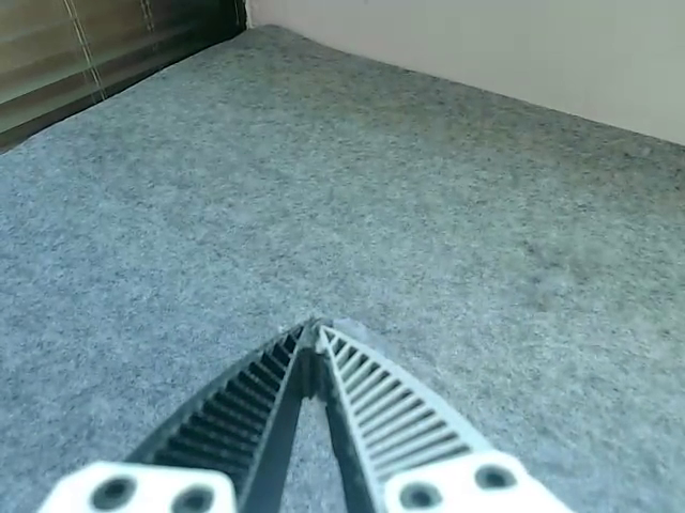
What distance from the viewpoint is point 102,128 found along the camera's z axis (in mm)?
431

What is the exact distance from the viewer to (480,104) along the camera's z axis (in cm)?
44.7

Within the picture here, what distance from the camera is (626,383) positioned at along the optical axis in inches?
9.86

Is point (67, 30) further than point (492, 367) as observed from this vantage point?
Yes

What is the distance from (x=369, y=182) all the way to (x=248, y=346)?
16.5cm

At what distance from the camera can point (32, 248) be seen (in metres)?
0.33

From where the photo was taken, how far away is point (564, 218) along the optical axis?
1.112 feet

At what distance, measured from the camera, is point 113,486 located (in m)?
0.07

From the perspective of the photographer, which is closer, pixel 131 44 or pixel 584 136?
pixel 584 136

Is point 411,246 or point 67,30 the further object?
point 67,30

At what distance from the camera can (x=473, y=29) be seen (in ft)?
1.44

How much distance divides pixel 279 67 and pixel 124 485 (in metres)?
0.49

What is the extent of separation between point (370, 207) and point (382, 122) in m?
0.12

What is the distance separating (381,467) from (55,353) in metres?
0.25

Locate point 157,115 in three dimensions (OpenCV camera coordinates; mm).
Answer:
(-170, -129, 446)

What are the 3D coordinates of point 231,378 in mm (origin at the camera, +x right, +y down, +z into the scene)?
(-25, 27, 107)

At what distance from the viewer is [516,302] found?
0.943 ft

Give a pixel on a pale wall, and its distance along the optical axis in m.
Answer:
(514,43), 0.426 m
